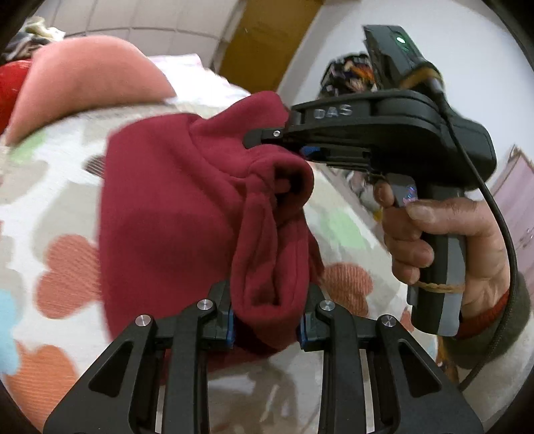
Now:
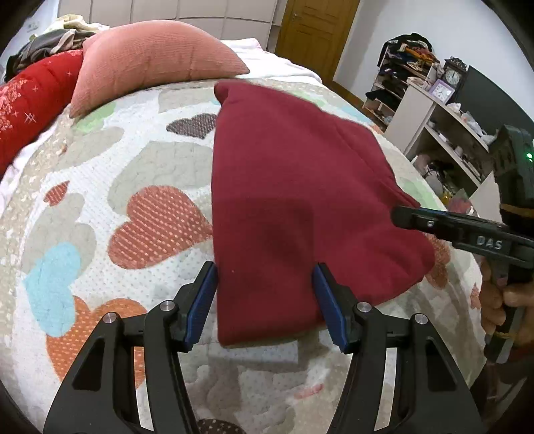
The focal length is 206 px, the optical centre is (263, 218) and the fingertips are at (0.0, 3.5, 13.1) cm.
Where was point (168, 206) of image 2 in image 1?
[78, 256]
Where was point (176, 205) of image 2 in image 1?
[85, 255]
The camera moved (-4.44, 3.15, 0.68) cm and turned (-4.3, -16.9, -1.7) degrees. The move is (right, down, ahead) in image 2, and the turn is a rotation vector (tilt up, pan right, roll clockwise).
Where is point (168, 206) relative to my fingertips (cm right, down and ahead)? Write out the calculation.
Same point in image 1: (78, 256)
Lens distortion: too large to triangulate
Estimated depth ≈ 17.3 cm
Right of the camera ≈ -8.7 cm
Down from the camera ≈ -1.1 cm
From the fingertips = (right, down, depth) - fingertips = (-8.7, -1.1, 17.3) - (0.0, 3.5, 13.1) = (-8.7, -4.6, 4.2) cm
If I closed now, would that point be between the fingertips? no
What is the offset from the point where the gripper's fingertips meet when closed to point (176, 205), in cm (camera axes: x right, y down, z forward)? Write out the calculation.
Same point in image 1: (85, 255)
Lens distortion: too large to triangulate
Estimated depth ≈ 17.6 cm
Right of the camera ≈ -8.0 cm
Down from the camera ≈ -1.2 cm
From the fingertips = (right, down, depth) - fingertips = (-8.0, -1.2, 17.6) - (0.0, 3.5, 13.1) = (-8.0, -4.7, 4.5) cm
If I closed now, would that point be between the fingertips? no
